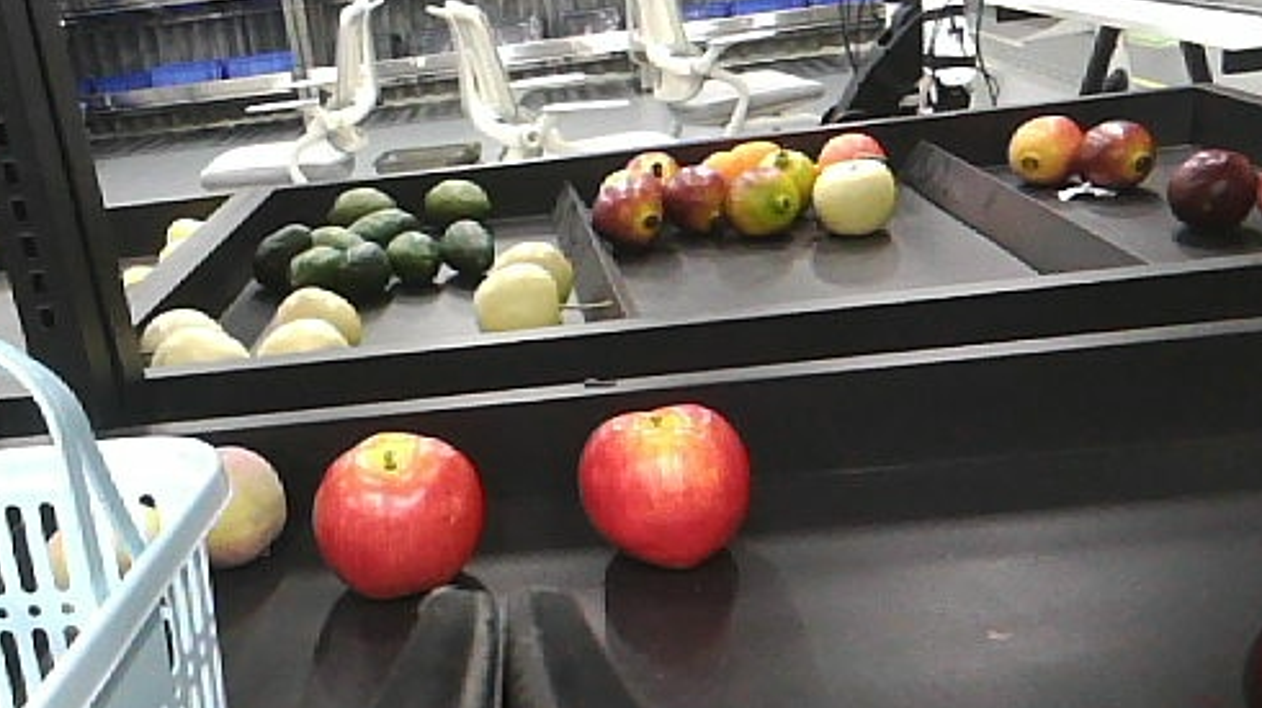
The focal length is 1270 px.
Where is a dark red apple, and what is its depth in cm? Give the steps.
Pixel: (1214, 186)
Endpoints: (1213, 150), (1213, 230)
Size in pixels = 230 − 150 = 80 px
True size ≈ 7.3 cm
Depth = focal length × true size / size in pixels = 1270 × 7.3 / 80 = 115.9 cm
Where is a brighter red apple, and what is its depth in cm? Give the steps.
Pixel: (665, 477)
Endpoints: (580, 486), (750, 486)
Size in pixels = 750 − 580 = 170 px
True size ≈ 9.5 cm
Depth = focal length × true size / size in pixels = 1270 × 9.5 / 170 = 71.0 cm
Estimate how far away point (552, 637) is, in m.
0.106
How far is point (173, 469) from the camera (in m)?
0.578
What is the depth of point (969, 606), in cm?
65.3
